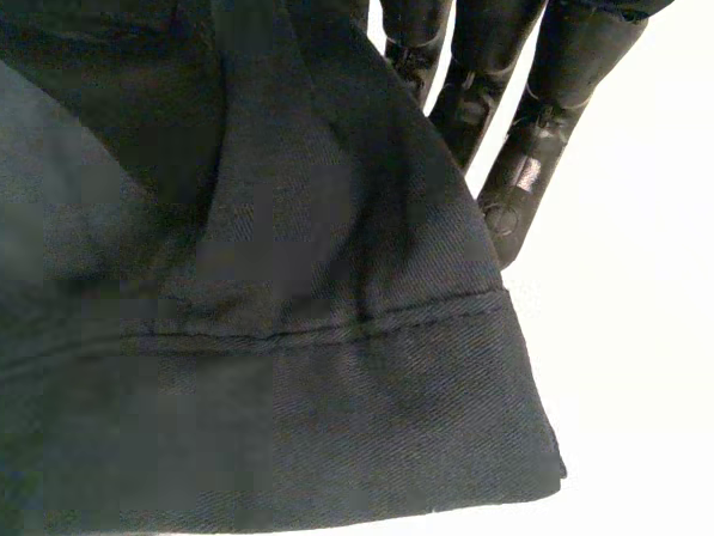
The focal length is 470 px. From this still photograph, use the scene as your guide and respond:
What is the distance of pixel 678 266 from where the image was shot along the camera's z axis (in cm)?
52.8

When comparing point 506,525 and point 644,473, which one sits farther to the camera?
point 644,473

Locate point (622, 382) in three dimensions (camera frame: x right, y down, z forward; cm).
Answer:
(32.3, 13.9, 58.1)

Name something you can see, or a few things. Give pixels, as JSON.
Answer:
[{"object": "cloth", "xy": [207, 334]}]

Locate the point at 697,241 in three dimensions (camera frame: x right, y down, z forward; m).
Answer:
(0.369, -0.029, 0.514)

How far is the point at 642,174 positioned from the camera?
0.54 m

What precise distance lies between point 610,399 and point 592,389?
22mm

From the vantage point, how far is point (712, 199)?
501 millimetres

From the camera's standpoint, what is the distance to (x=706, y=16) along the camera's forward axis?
483 millimetres

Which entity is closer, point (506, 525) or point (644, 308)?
point (506, 525)

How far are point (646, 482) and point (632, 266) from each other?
0.863ft

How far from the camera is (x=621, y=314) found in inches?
22.52

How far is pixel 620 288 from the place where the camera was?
0.57m

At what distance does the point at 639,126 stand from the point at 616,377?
0.30m

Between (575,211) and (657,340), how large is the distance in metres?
0.18

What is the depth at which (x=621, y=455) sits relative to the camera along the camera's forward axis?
0.59 metres

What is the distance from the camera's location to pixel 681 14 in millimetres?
496
